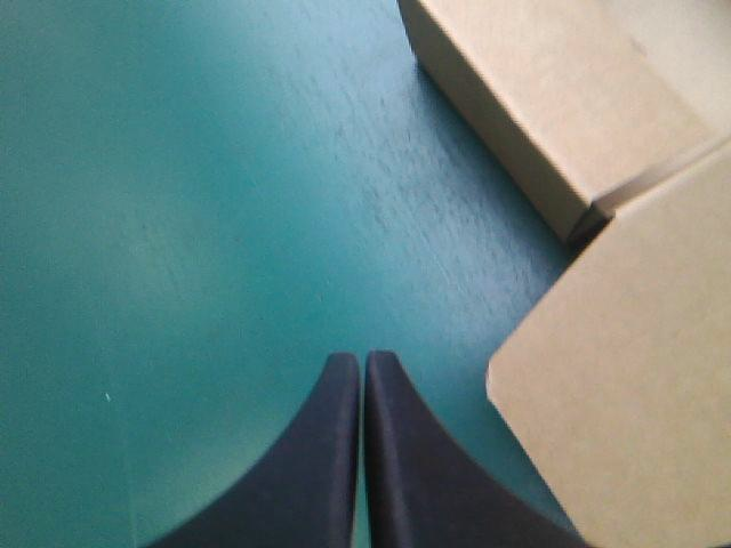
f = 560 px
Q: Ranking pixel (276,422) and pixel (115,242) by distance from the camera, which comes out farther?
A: Pixel (115,242).
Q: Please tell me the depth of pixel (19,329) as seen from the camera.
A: 44.2 cm.
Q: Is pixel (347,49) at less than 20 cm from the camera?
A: Nope.
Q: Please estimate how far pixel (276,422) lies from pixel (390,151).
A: 20.4 cm.
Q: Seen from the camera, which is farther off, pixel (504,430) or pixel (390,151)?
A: Pixel (390,151).
